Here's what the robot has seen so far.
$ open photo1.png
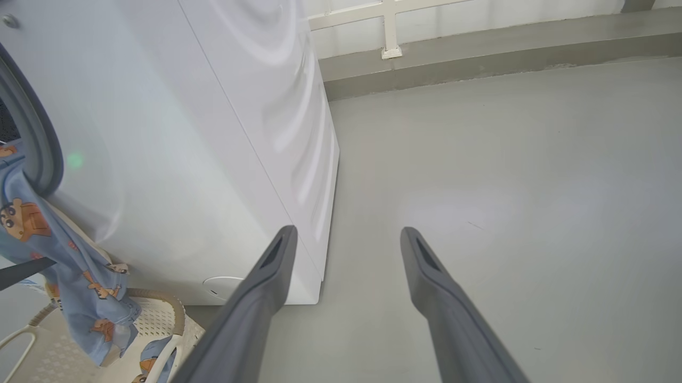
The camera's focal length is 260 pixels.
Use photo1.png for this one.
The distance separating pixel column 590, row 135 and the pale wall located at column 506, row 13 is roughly 44.2 cm.
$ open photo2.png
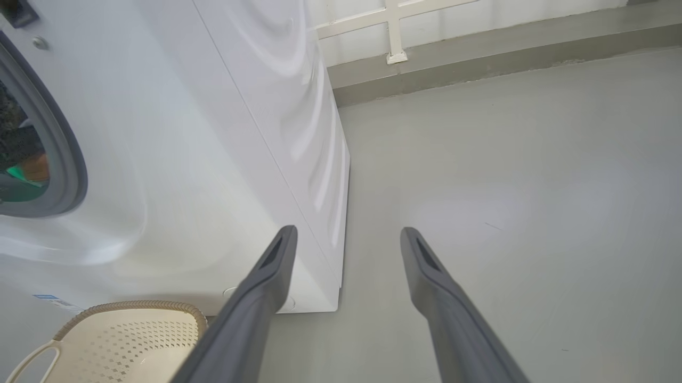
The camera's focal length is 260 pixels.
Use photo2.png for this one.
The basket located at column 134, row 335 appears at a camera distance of 34.7 cm.
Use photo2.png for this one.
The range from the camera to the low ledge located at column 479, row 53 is 63.1 cm.
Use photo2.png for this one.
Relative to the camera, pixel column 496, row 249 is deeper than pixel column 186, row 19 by 22.9 cm.
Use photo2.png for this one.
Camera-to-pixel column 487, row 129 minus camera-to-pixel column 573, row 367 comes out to 26.8 cm.
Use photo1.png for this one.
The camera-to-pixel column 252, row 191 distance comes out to 20.8 cm.
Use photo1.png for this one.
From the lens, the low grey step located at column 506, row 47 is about 62.1 cm away.
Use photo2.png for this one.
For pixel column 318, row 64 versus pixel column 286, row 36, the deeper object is pixel column 318, row 64.
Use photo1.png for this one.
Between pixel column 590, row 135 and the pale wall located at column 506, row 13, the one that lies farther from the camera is the pale wall located at column 506, row 13.
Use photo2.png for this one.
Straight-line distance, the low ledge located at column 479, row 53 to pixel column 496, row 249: 51.2 cm.
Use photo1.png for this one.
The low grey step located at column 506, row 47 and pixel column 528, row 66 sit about 7.2 cm from each other.
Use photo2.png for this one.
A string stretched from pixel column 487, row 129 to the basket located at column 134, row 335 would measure 69.0 cm.
